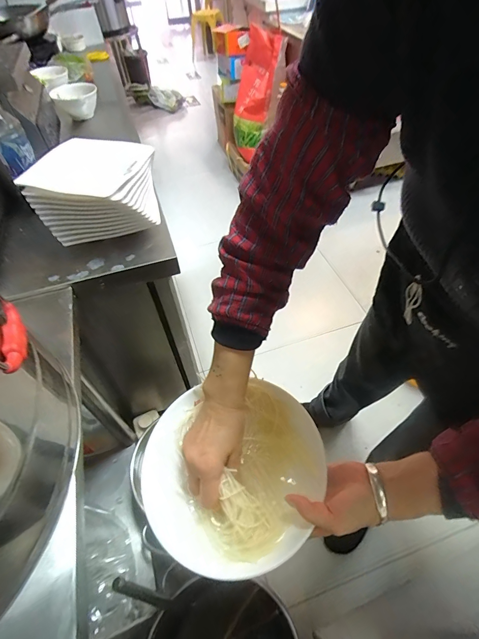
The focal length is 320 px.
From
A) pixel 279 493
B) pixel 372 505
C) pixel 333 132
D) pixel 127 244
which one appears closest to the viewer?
pixel 333 132

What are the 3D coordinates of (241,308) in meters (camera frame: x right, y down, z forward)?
(0.003, -0.012, 0.360)

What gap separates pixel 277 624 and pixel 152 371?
797 mm

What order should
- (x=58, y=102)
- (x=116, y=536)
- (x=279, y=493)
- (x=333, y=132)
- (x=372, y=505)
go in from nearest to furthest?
(x=333, y=132)
(x=372, y=505)
(x=279, y=493)
(x=116, y=536)
(x=58, y=102)

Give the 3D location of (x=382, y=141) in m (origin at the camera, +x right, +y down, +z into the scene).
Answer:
(0.116, -0.146, 0.265)

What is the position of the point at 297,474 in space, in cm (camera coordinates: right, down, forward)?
(7.5, 20.2, 42.2)

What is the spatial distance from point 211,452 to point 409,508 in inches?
8.71

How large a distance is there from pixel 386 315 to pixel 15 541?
0.639 metres

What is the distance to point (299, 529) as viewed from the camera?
36.6 centimetres

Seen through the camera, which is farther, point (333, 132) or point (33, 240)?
point (33, 240)

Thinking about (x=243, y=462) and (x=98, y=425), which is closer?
(x=243, y=462)

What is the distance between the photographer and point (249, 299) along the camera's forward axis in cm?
35.7

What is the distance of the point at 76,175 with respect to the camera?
27.46 inches

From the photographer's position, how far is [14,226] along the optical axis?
0.725 meters

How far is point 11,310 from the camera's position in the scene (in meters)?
0.337

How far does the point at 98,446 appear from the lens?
959 millimetres

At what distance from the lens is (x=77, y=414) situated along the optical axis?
46.4cm

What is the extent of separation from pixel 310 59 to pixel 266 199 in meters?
0.109

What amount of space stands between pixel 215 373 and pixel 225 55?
254.2cm

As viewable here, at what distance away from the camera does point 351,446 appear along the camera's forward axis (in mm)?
1207

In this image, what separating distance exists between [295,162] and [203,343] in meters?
1.633

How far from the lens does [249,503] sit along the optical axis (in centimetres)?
38.4

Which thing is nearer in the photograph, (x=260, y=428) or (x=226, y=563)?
(x=226, y=563)
